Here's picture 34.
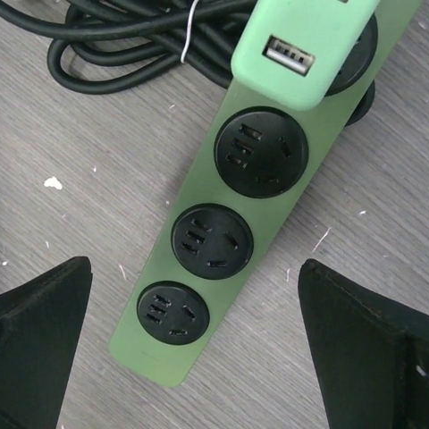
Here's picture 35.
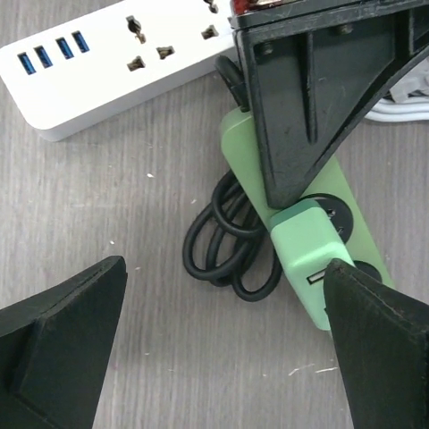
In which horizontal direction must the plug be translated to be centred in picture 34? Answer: left
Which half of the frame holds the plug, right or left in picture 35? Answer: right
